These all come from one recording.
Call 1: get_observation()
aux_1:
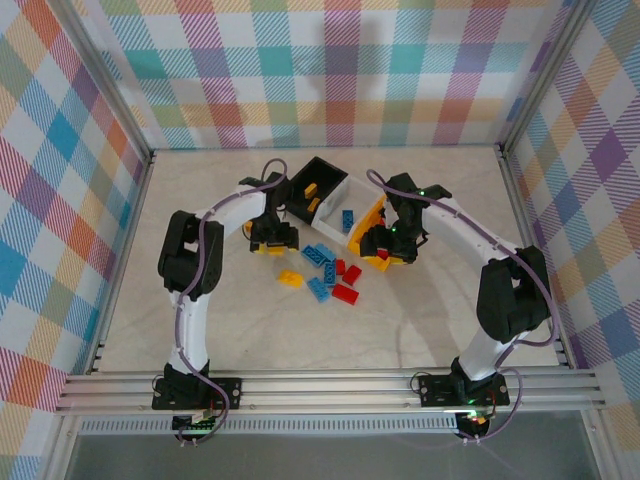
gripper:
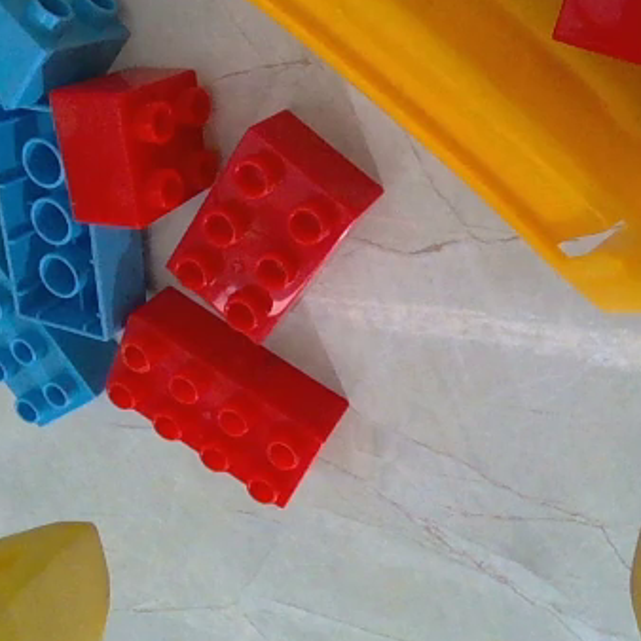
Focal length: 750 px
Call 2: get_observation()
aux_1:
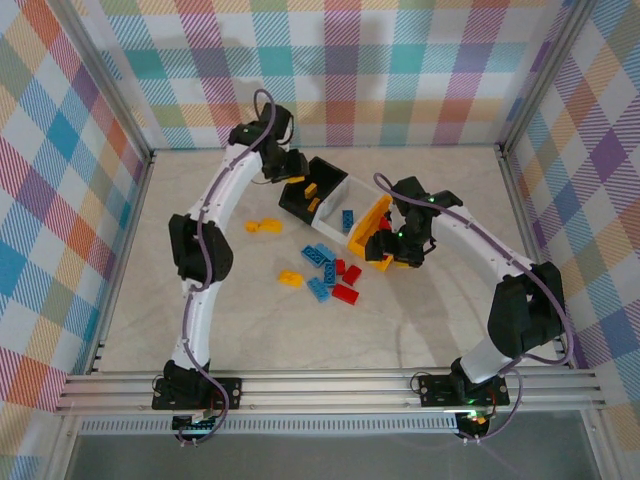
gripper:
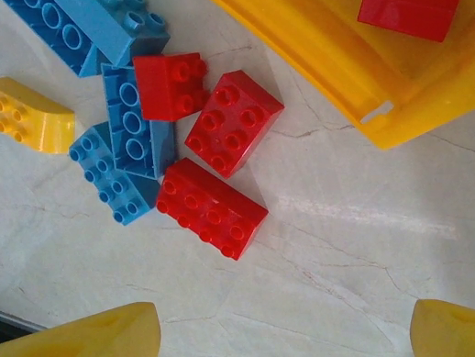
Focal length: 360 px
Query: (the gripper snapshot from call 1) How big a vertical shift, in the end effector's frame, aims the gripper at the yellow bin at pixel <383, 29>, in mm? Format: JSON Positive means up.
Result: {"up_mm": 55}
